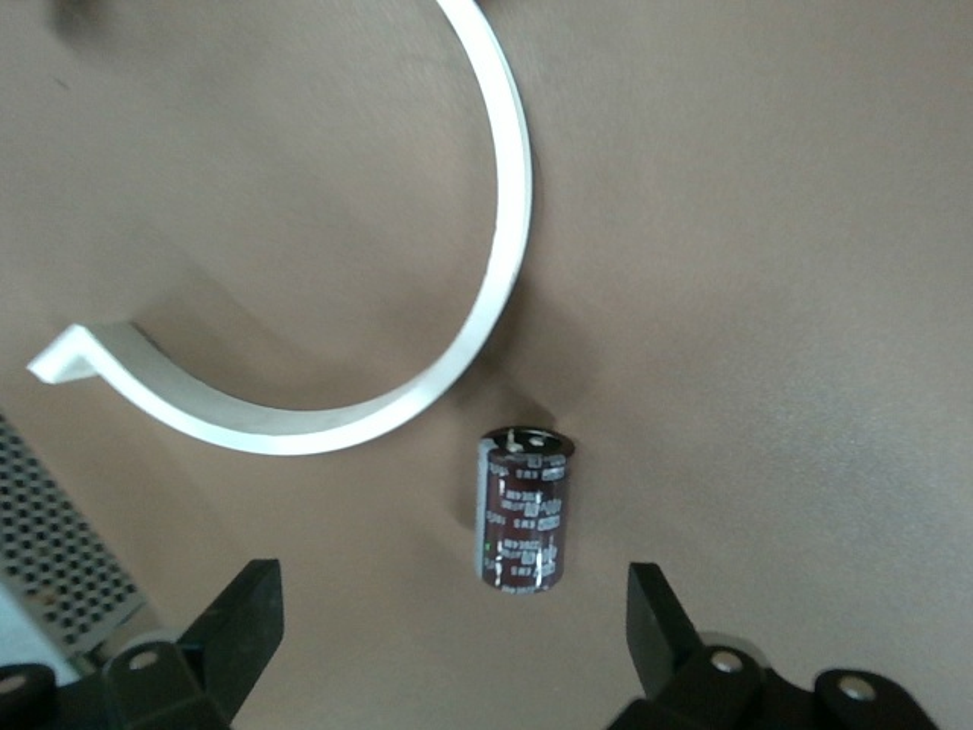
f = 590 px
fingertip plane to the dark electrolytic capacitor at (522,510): 0.018 m.
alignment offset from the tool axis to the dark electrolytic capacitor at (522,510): Right 0.020 m, up 0.018 m.
